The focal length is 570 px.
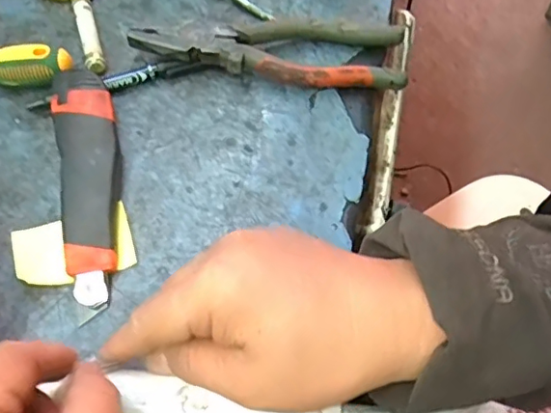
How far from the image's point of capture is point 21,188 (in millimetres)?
369

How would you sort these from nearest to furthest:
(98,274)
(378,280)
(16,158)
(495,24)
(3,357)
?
(3,357), (378,280), (98,274), (16,158), (495,24)

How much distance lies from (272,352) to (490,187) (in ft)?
2.629

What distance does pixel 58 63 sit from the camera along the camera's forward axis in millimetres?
389

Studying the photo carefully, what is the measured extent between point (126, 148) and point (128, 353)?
0.157m

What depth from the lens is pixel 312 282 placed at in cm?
25.0

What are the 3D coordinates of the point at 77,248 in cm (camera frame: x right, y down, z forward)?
(-11.6, 2.5, 33.4)

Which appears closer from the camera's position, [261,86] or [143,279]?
[143,279]

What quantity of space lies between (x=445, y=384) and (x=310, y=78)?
23.0 cm

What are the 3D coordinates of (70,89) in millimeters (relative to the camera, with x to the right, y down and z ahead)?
(-134, -77, 372)

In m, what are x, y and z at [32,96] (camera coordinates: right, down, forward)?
(-0.172, -0.077, 0.403)

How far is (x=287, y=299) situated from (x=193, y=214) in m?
0.136

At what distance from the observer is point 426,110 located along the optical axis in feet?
4.592

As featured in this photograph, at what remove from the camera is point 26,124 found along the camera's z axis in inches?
15.45

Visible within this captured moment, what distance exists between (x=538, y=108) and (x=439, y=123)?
0.857ft

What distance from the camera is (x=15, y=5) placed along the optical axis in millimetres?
453

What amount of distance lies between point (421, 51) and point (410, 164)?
0.338 metres

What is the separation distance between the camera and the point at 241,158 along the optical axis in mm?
381

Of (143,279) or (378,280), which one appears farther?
(143,279)

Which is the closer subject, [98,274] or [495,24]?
[98,274]

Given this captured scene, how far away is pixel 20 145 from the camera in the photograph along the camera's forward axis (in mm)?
384

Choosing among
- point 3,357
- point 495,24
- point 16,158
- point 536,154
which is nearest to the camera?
point 3,357

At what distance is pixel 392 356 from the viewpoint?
0.809ft
